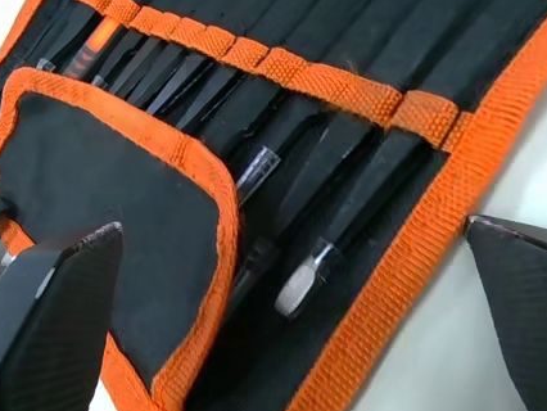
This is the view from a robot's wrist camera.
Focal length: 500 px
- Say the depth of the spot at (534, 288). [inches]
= 3.1
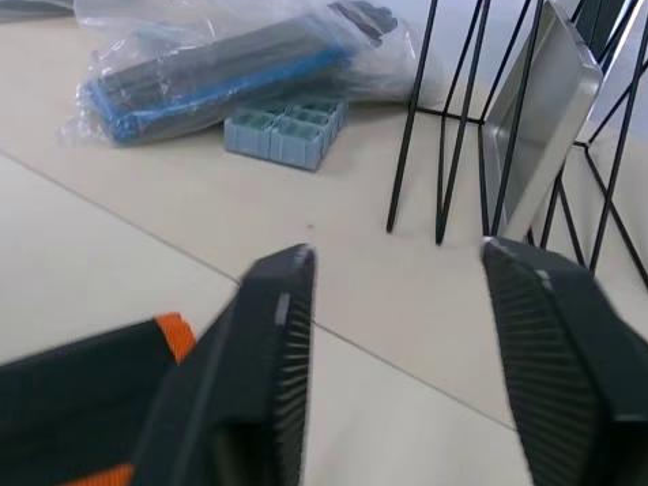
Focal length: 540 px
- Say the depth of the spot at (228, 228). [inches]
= 10.9
